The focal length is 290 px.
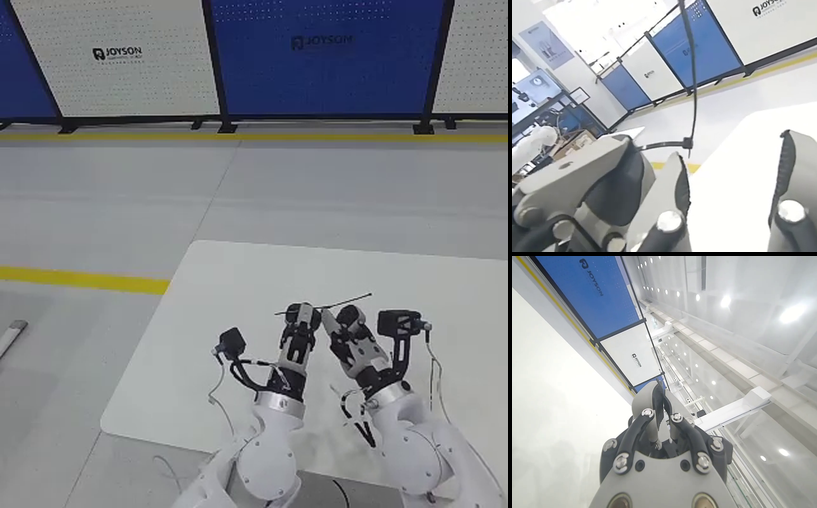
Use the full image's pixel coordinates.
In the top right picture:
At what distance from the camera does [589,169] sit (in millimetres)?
130

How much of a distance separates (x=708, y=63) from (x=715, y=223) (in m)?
3.134

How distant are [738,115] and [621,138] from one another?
2298 millimetres

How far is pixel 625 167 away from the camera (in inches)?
5.48

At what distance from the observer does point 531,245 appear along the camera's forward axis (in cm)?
11.4

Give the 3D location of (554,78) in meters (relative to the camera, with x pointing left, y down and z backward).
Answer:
(1.471, -0.630, -4.505)

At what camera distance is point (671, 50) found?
12.063 ft

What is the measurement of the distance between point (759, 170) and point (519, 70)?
4904mm

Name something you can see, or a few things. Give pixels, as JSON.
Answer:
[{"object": "zip tie", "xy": [692, 42]}]

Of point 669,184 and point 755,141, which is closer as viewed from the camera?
point 669,184

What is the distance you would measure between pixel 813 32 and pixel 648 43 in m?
2.200

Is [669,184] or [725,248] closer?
[669,184]

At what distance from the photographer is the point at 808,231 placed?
0.068 meters

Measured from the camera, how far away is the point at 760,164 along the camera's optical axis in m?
0.467

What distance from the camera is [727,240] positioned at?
37.1cm

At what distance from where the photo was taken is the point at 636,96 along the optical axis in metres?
4.884

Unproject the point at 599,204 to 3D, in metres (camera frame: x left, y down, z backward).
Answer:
(0.030, 0.040, -0.143)

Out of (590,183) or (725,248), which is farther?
(725,248)
